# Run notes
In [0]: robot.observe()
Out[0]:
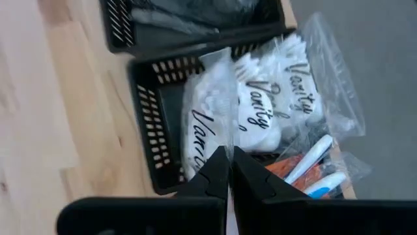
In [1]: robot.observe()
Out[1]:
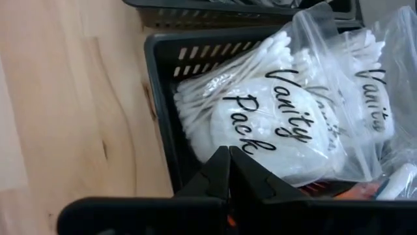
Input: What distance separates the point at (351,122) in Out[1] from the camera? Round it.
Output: around 0.13 m
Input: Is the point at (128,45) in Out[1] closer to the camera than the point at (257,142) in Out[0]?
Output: yes
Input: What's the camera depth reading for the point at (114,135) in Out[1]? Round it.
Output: around 0.14 m
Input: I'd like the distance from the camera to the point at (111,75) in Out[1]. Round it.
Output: around 0.14 m
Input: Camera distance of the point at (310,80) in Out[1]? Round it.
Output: around 0.13 m
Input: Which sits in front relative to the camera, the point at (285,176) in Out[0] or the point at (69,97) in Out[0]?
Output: the point at (285,176) in Out[0]
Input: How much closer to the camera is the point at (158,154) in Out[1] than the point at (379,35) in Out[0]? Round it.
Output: 1.06 m
